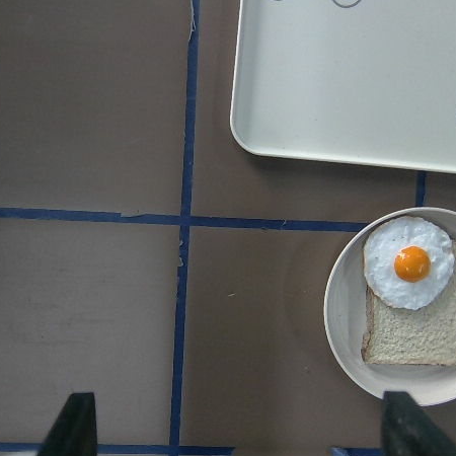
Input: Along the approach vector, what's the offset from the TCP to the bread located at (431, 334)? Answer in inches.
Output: About 12.0 in.
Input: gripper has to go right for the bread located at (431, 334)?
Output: yes
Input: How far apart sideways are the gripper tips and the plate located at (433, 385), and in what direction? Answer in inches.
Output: 8.9 in to the right.
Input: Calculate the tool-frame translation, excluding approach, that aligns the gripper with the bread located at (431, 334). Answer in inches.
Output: In the gripper's own frame, pointing the fingers straight at the bread located at (431, 334) calls for a shift of 8.6 in to the right and 3.0 in down.
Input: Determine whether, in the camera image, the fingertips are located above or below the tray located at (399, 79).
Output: The fingertips appear below the tray located at (399, 79) in the camera image.
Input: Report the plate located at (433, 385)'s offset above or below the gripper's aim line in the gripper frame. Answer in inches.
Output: The TCP, moving up or down in the tool frame to center on the plate located at (433, 385), needs to go 5.1 in down.
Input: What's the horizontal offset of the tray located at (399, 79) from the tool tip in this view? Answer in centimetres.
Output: 18.7 cm to the right or so.
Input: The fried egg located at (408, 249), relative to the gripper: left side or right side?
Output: That's right.
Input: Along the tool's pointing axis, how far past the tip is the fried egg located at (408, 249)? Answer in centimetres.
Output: The fried egg located at (408, 249) is 29.8 cm ahead.
